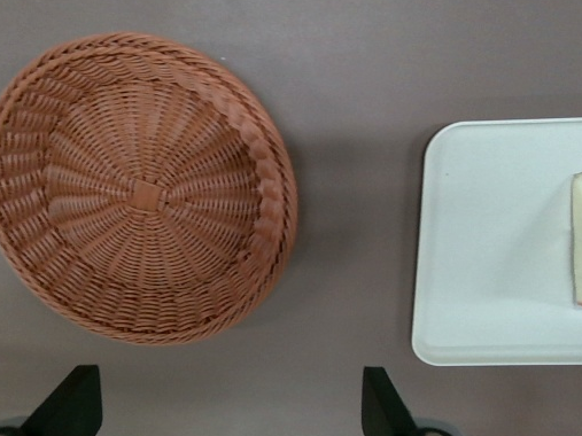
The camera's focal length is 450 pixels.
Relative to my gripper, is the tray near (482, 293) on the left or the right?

The tray? right.

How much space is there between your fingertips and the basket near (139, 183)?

I'd put it at 0.314 metres.

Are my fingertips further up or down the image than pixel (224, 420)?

The fingertips are further up in the image.

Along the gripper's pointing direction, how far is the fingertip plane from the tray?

About 0.299 metres along the axis.

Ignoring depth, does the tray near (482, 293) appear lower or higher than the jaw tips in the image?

In the image, the tray near (482, 293) appears higher than the jaw tips.

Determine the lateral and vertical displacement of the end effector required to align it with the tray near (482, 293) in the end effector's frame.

Go 0.241 metres right and 0.065 metres down.

